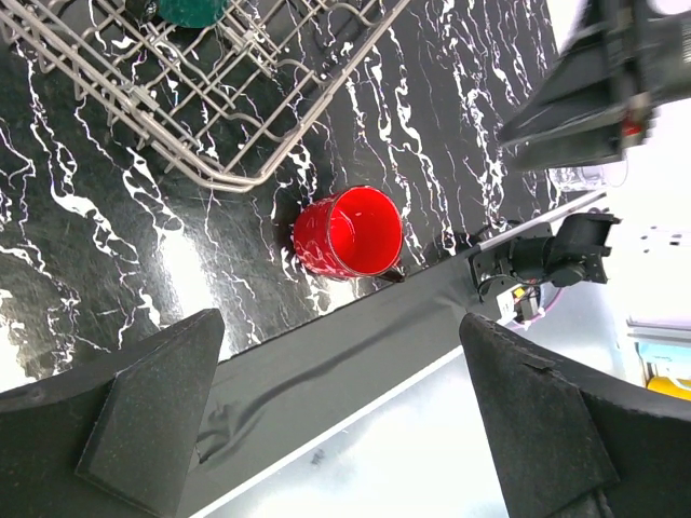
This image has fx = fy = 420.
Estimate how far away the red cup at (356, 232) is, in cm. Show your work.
Actual size: about 11.2 cm
Edge pixels: (294, 232), (402, 232)
Size in the image = 402 - 294 = 108 px
Distance from the camera = focal length * actual size / size in the image = 420 * 11.2 / 108 = 43.6 cm
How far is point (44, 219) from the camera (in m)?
0.34
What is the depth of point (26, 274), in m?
0.33
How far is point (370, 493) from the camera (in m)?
0.50
